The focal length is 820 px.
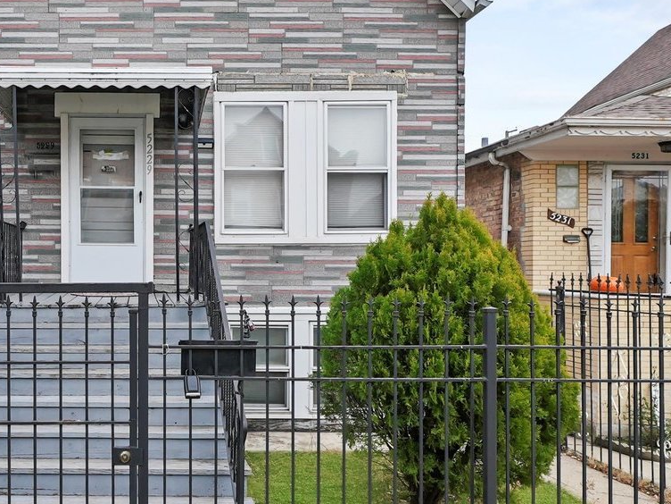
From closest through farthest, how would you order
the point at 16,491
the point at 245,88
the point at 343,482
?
the point at 343,482 → the point at 16,491 → the point at 245,88

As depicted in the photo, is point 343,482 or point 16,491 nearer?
point 343,482

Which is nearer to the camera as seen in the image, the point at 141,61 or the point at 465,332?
the point at 465,332

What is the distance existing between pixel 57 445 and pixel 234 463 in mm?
1515

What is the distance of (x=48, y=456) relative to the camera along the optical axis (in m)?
6.02

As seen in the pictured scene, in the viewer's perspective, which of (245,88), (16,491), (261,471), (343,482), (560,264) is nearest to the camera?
(343,482)

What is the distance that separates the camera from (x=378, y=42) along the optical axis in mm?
9352

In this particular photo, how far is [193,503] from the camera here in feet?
18.6

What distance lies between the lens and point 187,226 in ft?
30.4

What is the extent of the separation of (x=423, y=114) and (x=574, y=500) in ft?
14.1

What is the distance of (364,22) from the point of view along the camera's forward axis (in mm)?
9304

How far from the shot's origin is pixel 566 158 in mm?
11267

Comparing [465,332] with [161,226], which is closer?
[465,332]

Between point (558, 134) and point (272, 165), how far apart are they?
355cm

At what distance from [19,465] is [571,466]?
567cm

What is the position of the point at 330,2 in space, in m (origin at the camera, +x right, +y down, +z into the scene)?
(-0.06, -2.85, 9.21)

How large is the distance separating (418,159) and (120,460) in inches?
238

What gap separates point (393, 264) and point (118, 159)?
4.38 meters

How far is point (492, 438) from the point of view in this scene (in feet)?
14.5

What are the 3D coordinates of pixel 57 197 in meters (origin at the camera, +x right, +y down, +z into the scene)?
(-3.13, -0.61, 8.96)

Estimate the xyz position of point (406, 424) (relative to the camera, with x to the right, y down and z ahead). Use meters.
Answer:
(0.47, 1.18, 5.98)

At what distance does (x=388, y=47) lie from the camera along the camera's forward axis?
9.37 metres

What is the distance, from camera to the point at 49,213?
8957 mm
